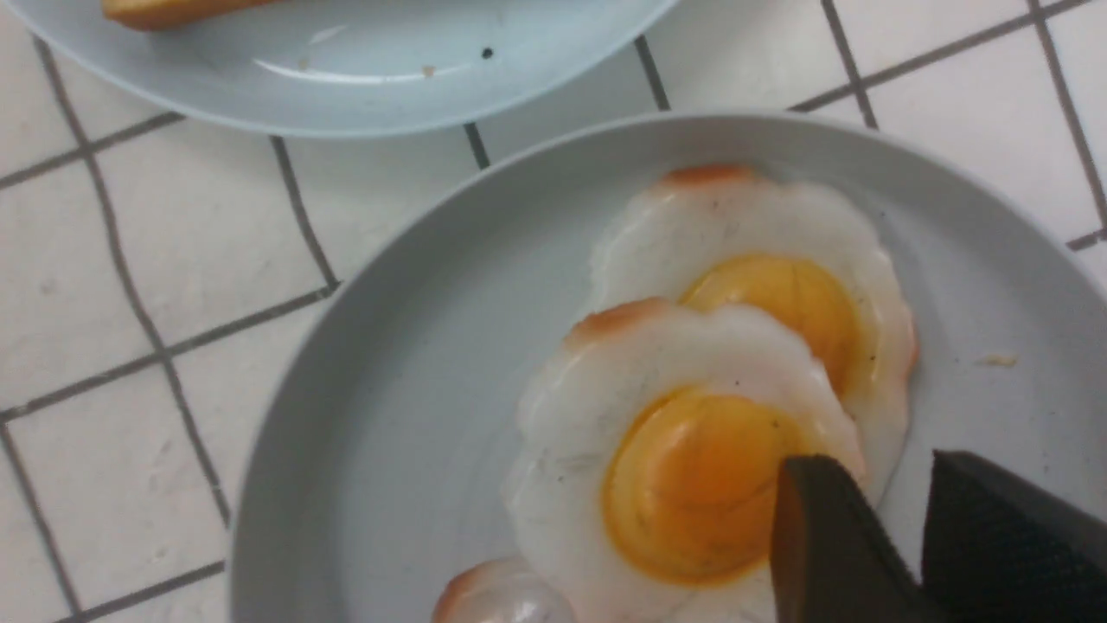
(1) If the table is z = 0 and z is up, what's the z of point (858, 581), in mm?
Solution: Roughly 86 mm.
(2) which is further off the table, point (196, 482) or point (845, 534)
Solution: Point (845, 534).
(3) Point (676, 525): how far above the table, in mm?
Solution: Roughly 22 mm.
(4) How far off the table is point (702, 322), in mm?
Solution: Roughly 16 mm.
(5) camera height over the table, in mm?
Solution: Roughly 172 mm.
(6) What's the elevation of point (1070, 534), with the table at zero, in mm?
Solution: Roughly 77 mm.
